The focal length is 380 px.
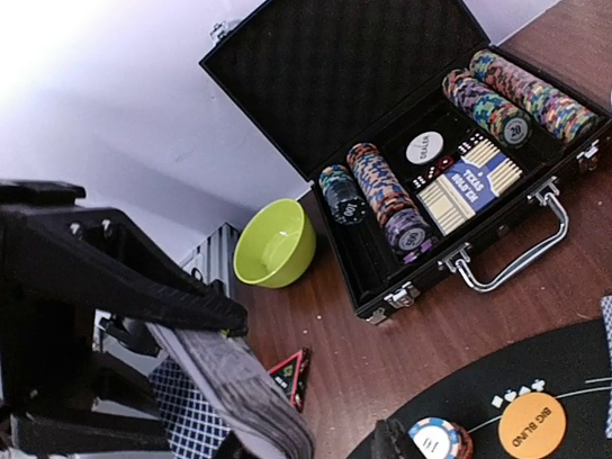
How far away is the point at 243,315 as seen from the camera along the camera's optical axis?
122 millimetres

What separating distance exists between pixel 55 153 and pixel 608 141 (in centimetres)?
69.6

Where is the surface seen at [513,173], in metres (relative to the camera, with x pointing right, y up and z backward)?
(0.179, 0.049, -0.295)

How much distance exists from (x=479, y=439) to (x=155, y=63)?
1.760ft

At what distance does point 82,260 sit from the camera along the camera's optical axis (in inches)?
3.83

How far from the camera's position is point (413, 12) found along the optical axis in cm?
39.6

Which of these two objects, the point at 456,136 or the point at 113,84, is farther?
the point at 113,84

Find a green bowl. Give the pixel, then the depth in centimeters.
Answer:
[273, 242], 48.9 centimeters

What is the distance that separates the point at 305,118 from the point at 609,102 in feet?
1.14

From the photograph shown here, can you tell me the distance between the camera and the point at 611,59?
298 millimetres

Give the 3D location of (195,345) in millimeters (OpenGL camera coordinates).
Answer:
(-32, -33, -102)

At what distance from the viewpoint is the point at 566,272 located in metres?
0.25

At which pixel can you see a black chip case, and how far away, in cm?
(397, 113), 43.2 cm

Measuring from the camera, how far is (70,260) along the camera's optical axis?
3.78 inches

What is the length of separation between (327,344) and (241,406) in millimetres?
305

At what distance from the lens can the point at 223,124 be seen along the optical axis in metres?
0.52

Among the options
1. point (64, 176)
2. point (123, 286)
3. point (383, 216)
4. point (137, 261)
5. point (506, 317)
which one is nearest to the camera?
point (123, 286)

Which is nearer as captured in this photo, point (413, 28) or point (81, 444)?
point (81, 444)

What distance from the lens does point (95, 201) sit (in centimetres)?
57.5
